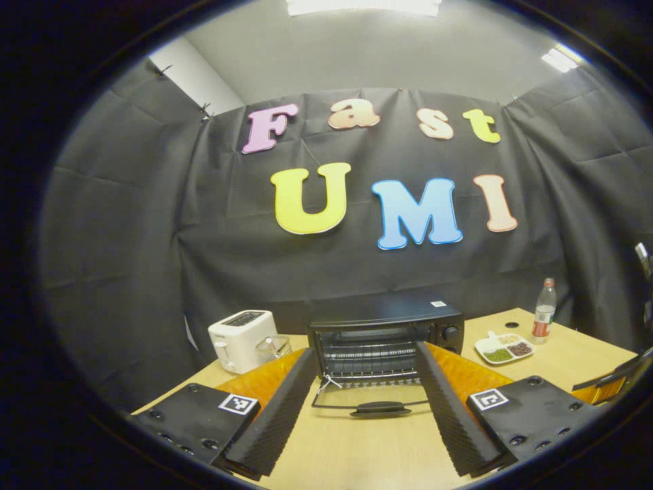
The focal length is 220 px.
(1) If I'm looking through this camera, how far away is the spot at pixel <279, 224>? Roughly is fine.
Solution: 91 cm
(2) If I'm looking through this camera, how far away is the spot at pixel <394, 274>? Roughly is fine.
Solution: 84 cm
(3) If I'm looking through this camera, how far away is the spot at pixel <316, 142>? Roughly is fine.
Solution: 98 cm
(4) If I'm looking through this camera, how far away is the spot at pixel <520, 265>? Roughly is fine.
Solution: 70 cm
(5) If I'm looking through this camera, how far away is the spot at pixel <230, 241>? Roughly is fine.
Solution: 93 cm
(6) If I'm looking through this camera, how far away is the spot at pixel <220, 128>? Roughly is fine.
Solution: 105 cm
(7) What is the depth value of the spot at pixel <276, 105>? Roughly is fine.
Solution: 107 cm
